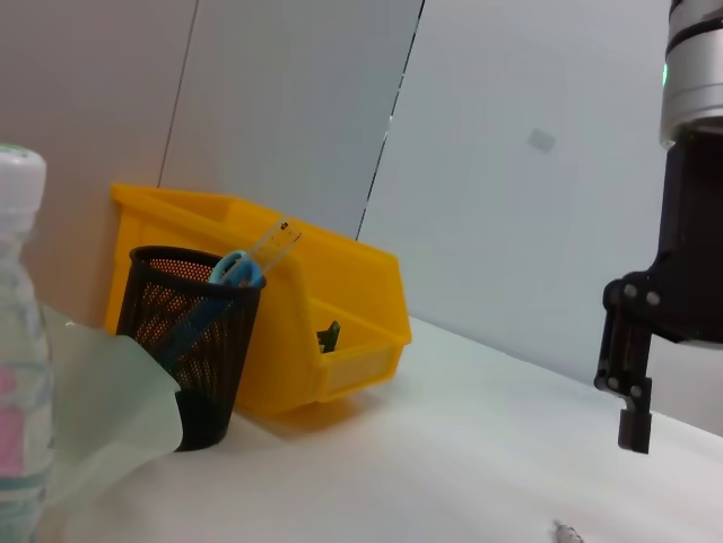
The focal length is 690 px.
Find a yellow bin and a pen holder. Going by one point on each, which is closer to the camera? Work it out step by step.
Yellow bin: at (332, 277), depth ≈ 58.9 cm
Pen holder: at (166, 296), depth ≈ 39.0 cm
Compare the depths: 39.0 < 58.9
Closer to the camera: pen holder
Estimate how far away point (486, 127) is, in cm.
86.7
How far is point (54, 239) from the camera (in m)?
0.50
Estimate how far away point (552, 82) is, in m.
0.83
